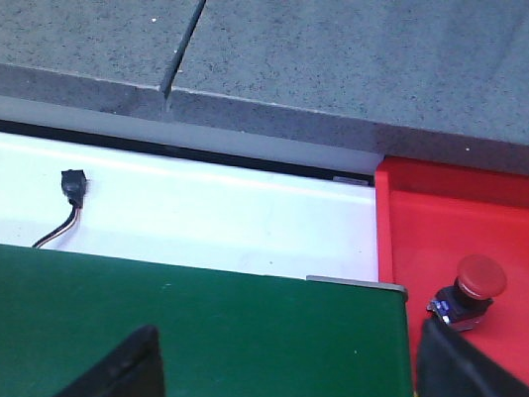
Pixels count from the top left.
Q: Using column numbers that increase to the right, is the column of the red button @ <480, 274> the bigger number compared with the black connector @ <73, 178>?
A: yes
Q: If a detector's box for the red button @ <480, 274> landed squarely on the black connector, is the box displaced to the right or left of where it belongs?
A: left
